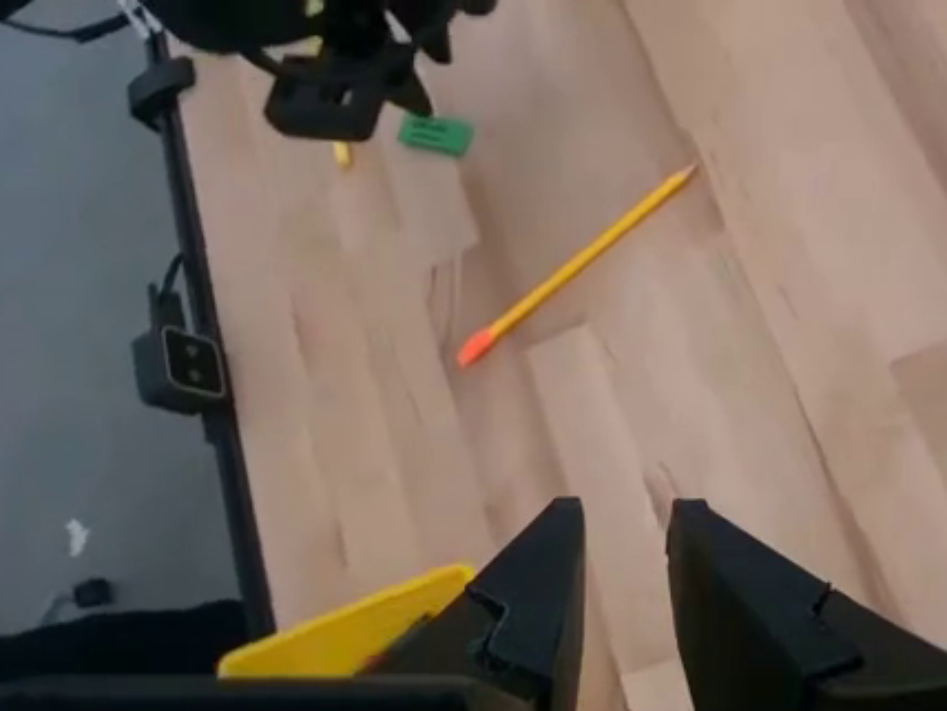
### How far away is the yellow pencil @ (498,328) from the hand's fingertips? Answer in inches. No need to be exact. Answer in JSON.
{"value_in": 13}

